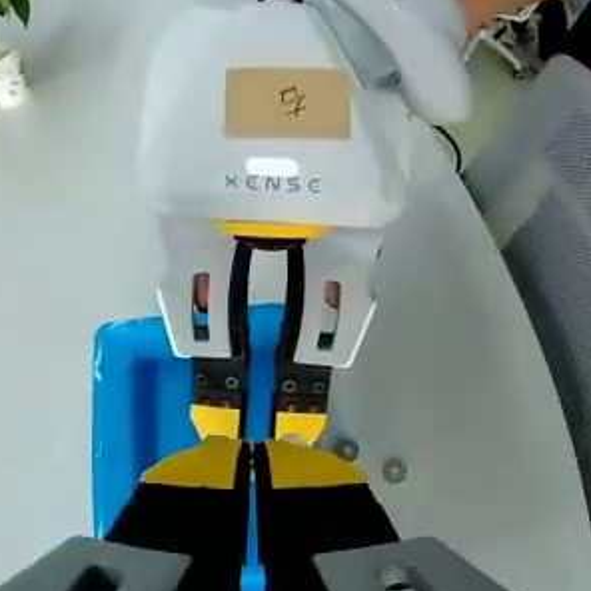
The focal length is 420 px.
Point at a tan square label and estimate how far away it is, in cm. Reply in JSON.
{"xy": [288, 104], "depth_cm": 7.8}
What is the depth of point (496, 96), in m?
1.70
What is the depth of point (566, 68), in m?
0.25
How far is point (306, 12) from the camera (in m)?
0.08
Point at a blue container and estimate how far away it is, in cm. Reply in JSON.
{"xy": [142, 424], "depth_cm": 25.1}
